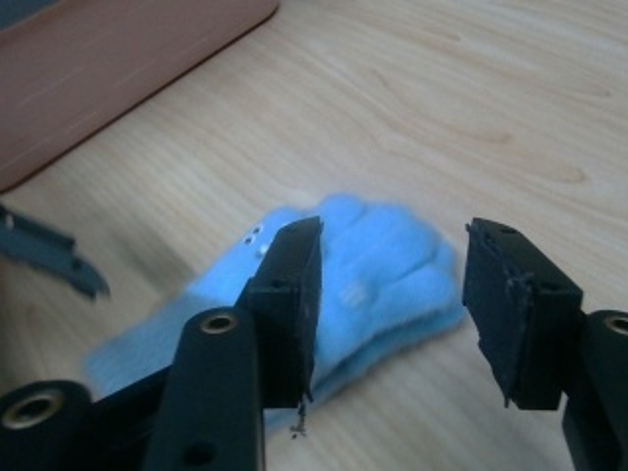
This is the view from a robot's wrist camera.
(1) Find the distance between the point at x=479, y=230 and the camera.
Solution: 0.094 m.
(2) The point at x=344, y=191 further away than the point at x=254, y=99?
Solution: Nope.
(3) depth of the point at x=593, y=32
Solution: 0.251 m.
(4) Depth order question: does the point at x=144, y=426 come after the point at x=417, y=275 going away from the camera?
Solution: Nope.
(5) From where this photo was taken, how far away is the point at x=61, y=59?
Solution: 0.237 m.
